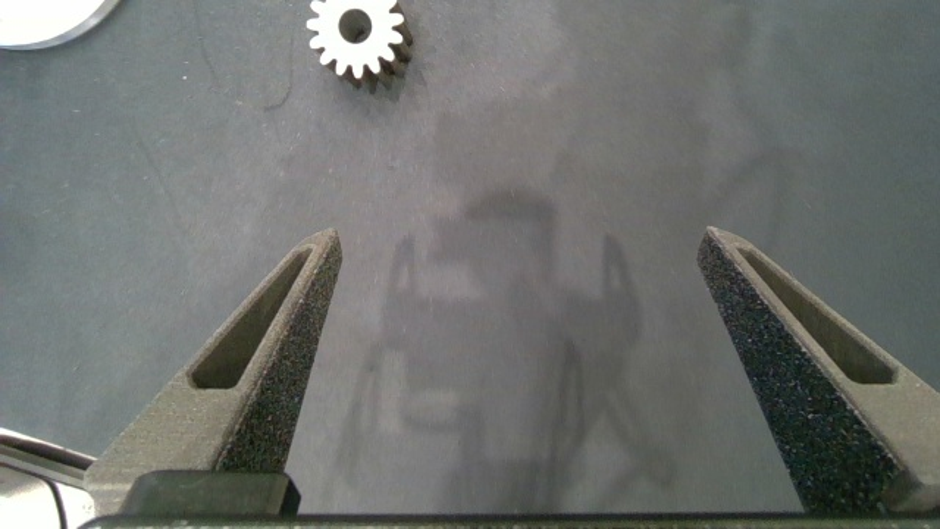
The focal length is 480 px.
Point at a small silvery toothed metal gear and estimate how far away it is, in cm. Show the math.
Pixel: (360, 41)
Endpoints: (310, 44), (410, 44)
Span in pixels = 410 - 310 = 100 px
Real span ≈ 4.4 cm
Depth = focal length * real span / span in pixels = 480 * 4.4 / 100 = 21.1 cm
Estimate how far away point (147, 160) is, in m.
0.244
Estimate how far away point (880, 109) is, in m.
0.226
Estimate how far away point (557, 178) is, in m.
0.236
